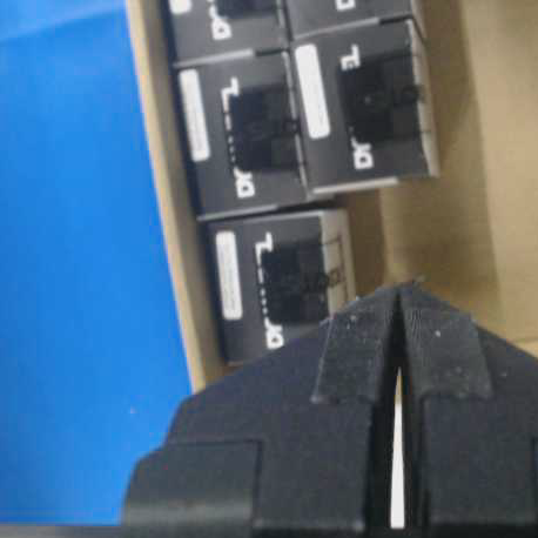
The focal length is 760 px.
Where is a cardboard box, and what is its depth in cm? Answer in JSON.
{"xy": [310, 17], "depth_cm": 29.5}
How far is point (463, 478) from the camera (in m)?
0.079
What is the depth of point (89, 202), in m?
0.379
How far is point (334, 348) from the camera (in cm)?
11.2
